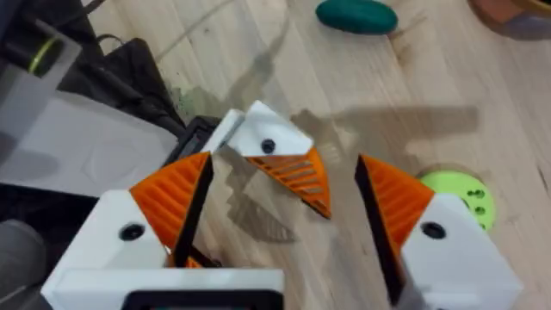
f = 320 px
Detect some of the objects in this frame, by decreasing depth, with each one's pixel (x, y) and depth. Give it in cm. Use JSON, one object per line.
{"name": "lime green disc", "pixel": [477, 196], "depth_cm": 35.4}
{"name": "dark green oval object", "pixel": [355, 16], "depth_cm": 34.6}

